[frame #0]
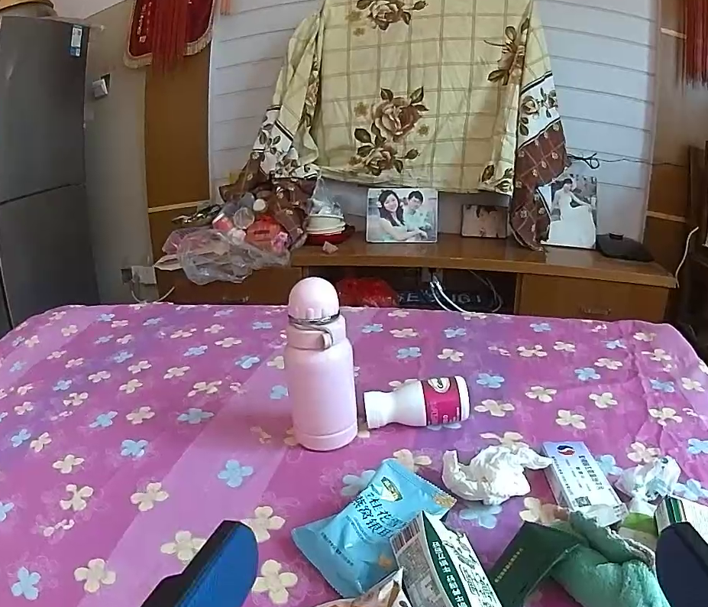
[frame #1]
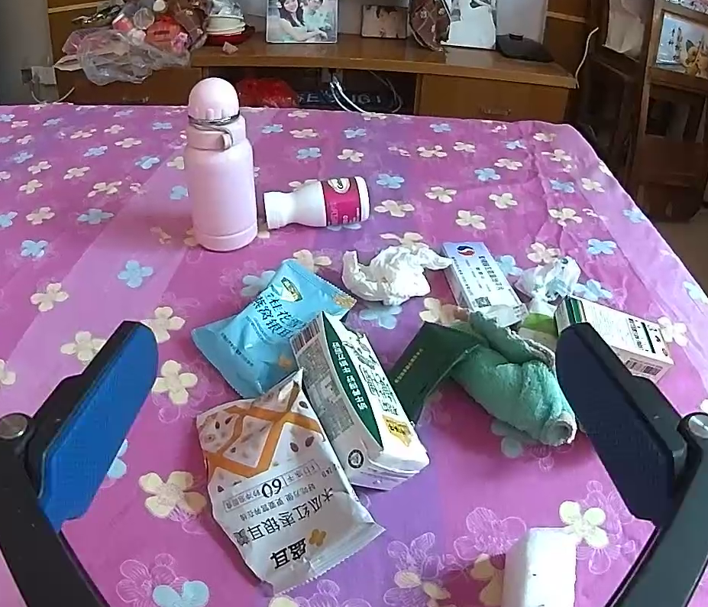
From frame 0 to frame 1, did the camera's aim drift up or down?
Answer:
down
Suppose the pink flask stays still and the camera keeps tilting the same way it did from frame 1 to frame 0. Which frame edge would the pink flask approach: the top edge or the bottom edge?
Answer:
the bottom edge
